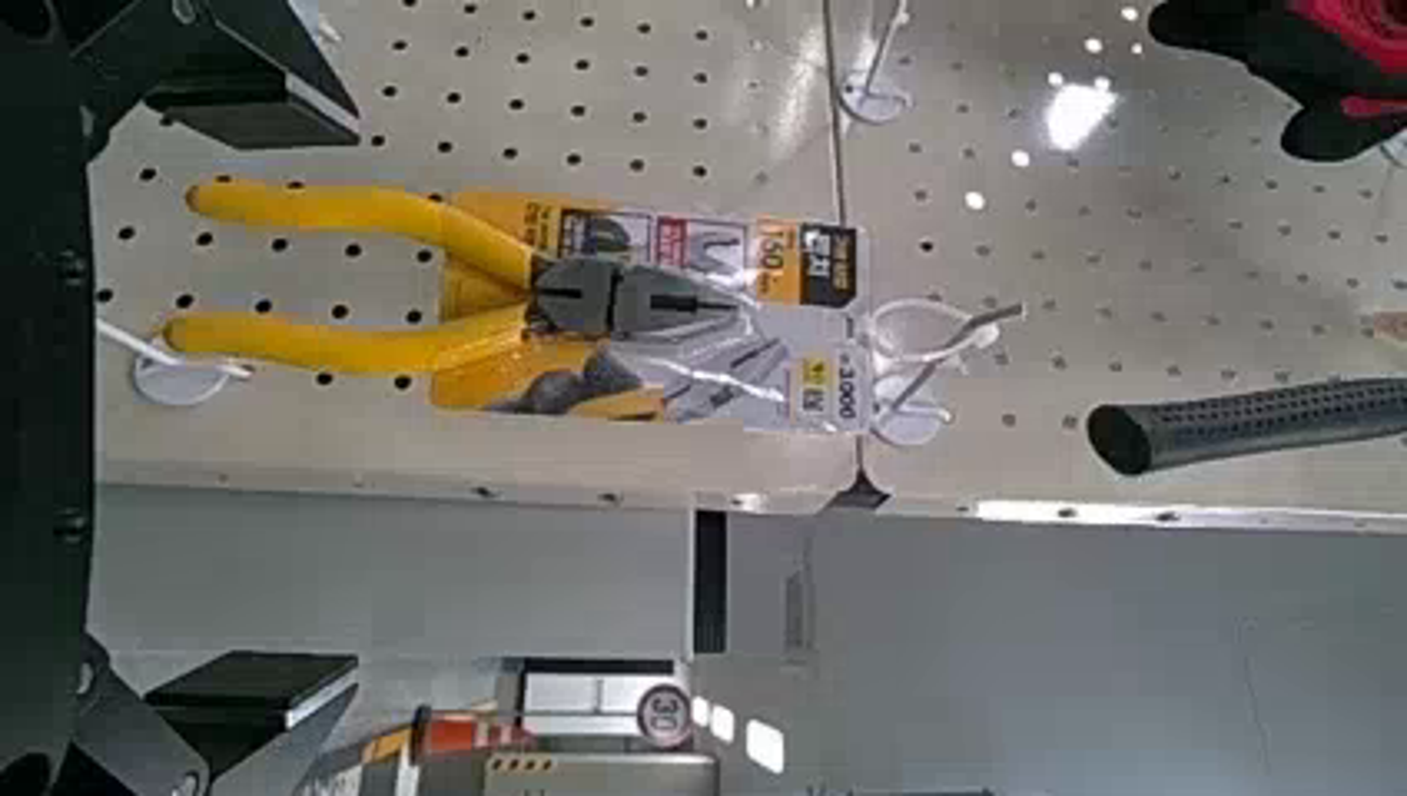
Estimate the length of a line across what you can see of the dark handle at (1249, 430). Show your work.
Actual size ≈ 1.9 cm
Edge pixels: (1246, 394), (1252, 454)
Size in pixels = √((1252 - 1246)² + (454 - 394)²) = 60 px
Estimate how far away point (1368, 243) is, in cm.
38.4
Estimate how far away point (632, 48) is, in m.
0.361
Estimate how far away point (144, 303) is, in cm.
27.8
